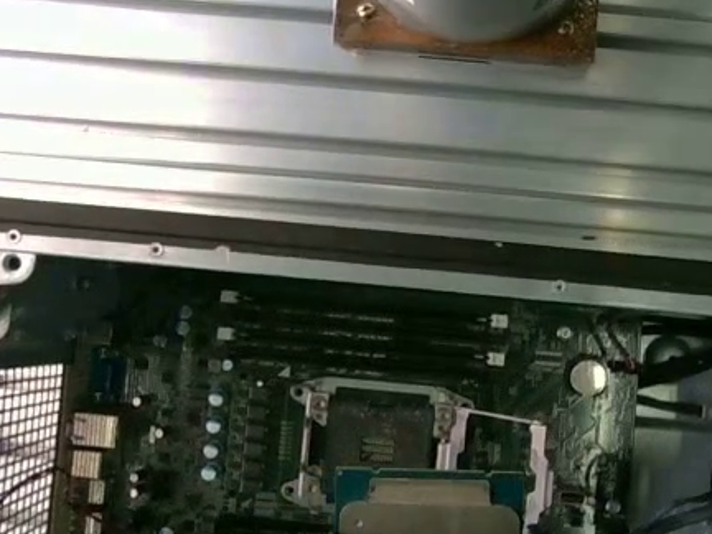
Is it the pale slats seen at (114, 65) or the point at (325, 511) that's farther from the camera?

the pale slats seen at (114, 65)

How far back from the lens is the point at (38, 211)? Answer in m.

0.230 m

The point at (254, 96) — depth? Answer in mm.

411 mm

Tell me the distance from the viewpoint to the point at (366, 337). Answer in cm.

36.7 cm

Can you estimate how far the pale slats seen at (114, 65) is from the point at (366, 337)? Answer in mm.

231 mm

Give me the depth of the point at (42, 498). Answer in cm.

32.4 cm

